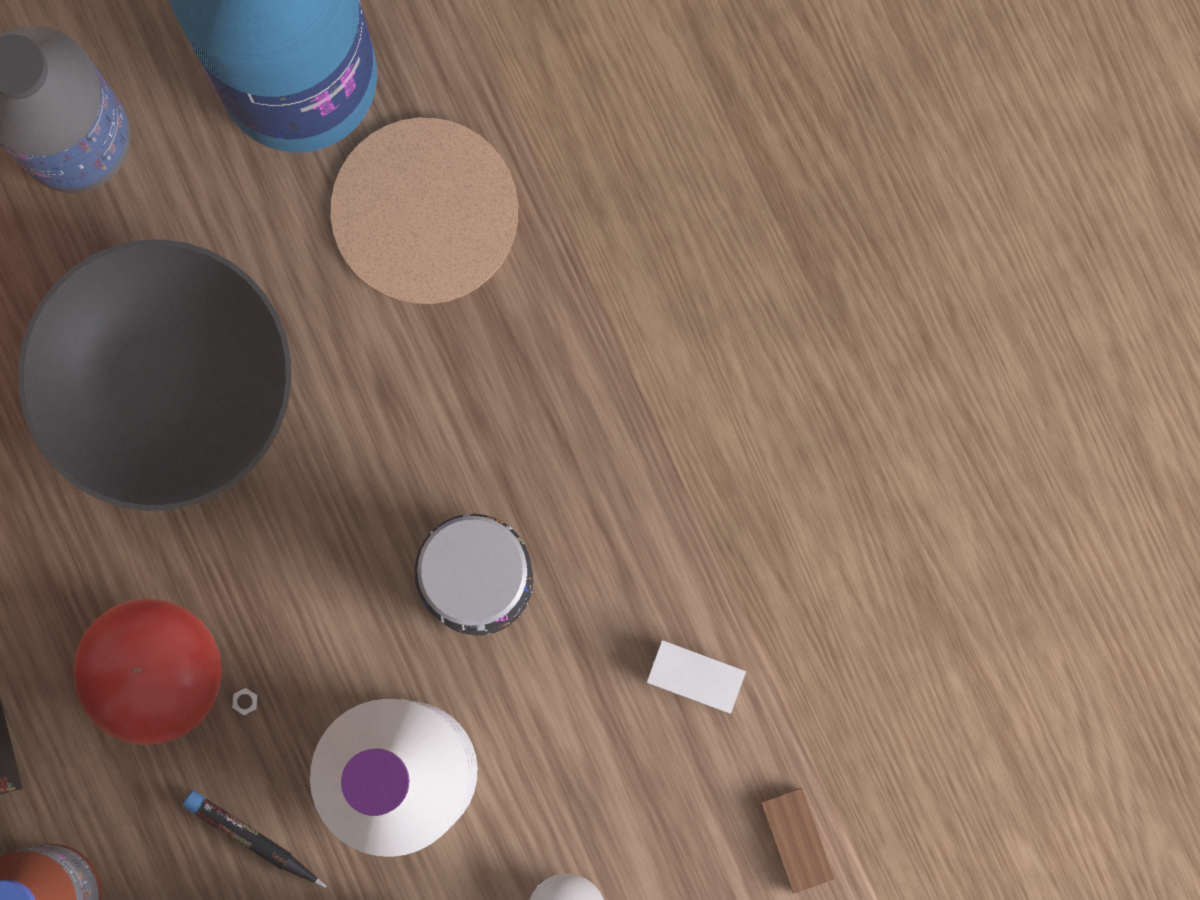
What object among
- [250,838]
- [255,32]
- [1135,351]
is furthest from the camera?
[1135,351]

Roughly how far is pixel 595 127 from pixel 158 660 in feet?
3.020

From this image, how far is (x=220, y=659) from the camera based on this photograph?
1.690m

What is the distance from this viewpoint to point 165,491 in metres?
1.672

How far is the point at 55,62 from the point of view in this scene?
1.556 metres

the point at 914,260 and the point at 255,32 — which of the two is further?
the point at 914,260

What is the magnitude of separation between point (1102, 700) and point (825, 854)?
776 millimetres

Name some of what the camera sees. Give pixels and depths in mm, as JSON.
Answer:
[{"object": "pen", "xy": [247, 836], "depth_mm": 1672}, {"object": "block", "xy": [797, 840], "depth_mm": 1673}]

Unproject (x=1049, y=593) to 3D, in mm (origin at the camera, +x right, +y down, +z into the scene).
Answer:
(349, 111, 2407)

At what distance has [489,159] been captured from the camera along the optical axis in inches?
67.39

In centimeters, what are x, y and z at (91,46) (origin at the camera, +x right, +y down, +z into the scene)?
(-28.2, -22.3, 171.8)

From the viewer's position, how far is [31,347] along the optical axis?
1665 mm

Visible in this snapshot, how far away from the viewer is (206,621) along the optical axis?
1.692 meters

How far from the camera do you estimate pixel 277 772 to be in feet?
5.529

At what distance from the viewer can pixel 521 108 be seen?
2435 millimetres

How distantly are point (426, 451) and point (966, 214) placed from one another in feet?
2.773

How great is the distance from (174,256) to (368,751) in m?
0.395

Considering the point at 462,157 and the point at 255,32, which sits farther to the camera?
the point at 462,157
